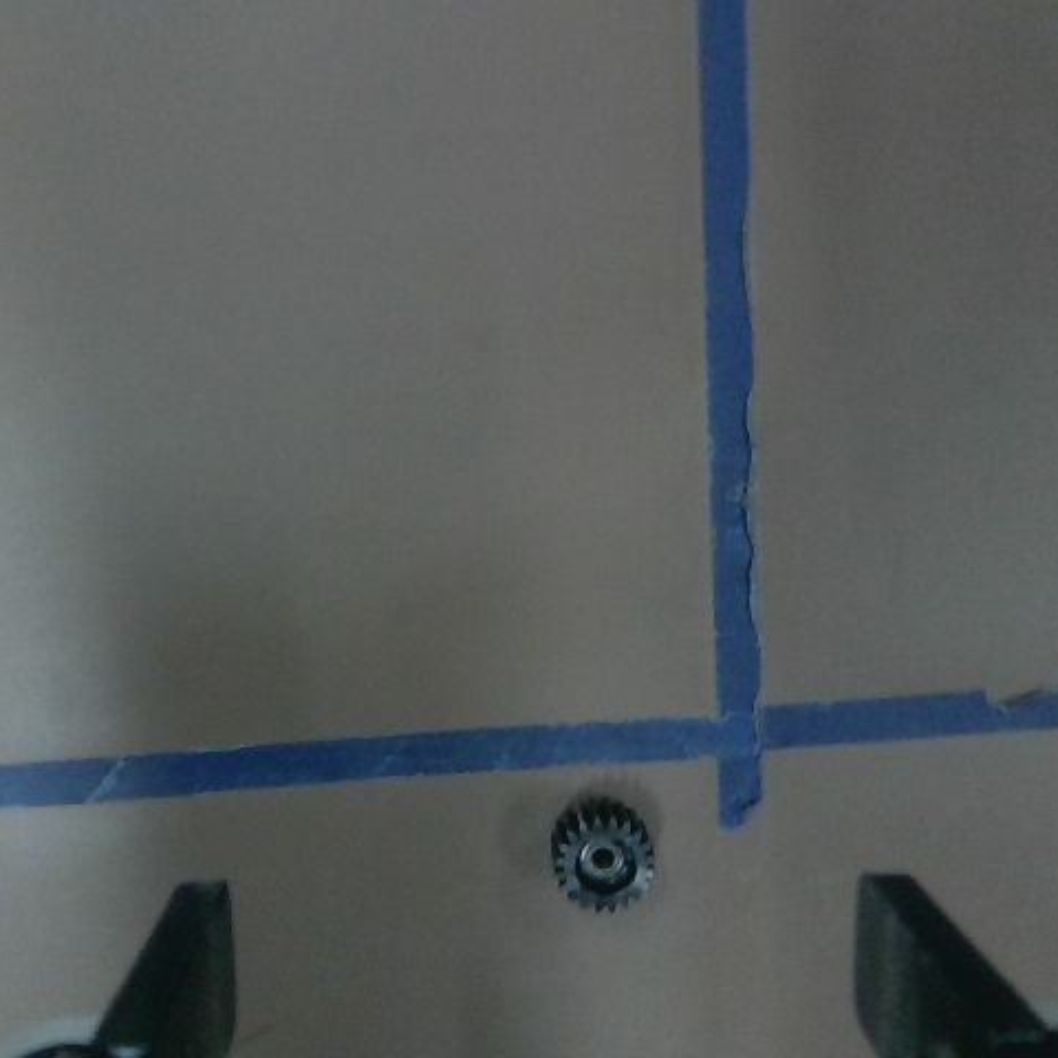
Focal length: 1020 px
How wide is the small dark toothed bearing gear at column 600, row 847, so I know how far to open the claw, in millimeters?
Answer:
The true width of the small dark toothed bearing gear at column 600, row 847 is 23 mm.
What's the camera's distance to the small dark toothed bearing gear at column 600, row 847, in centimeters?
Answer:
In camera coordinates, the small dark toothed bearing gear at column 600, row 847 has a depth of 22.6 cm.
